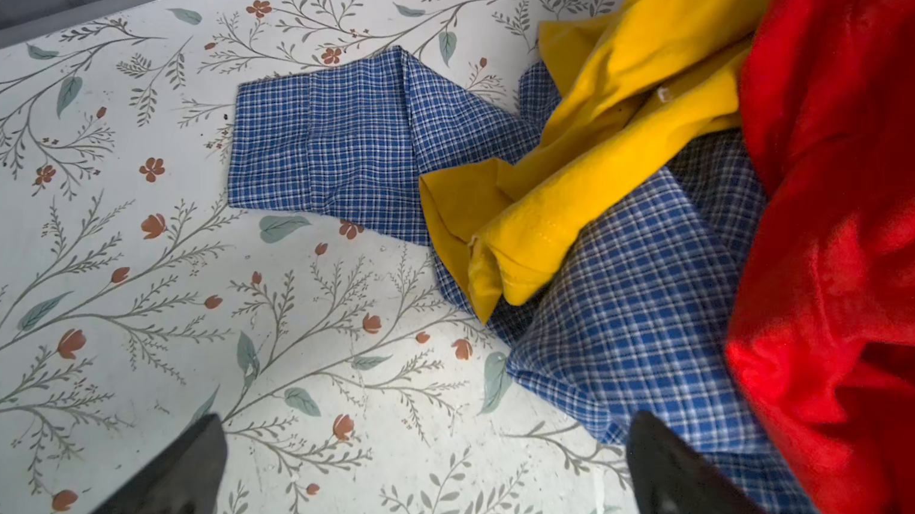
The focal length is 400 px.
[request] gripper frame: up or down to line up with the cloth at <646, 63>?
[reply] up
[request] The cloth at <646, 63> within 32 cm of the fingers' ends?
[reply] yep
